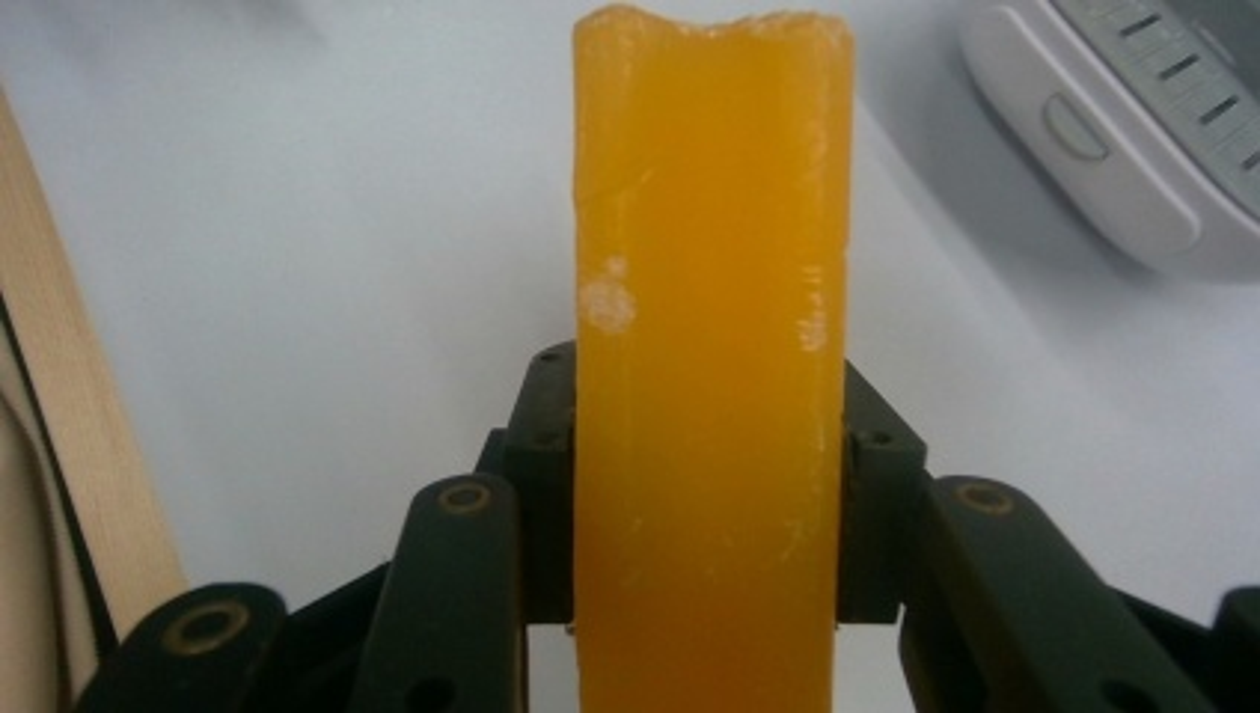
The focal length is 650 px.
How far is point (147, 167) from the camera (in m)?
0.197
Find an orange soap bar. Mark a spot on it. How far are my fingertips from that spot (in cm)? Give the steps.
Where the fingertips would meet: pixel (680, 393), depth ≈ 11.2 cm
Orange soap bar: pixel (714, 105), depth ≈ 7.0 cm
Forward = object depth - fingertip depth = 7.0 - 11.2 = -4.2 cm
Right of the fingertips ≈ 0.0 cm
Down from the fingertips ≈ -3.4 cm
Distance = √(forward² + right² + down²) = √((-4.2)² + 0.0² + (-3.4)²) = 5.4 cm
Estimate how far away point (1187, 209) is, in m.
0.154
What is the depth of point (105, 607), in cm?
17.4
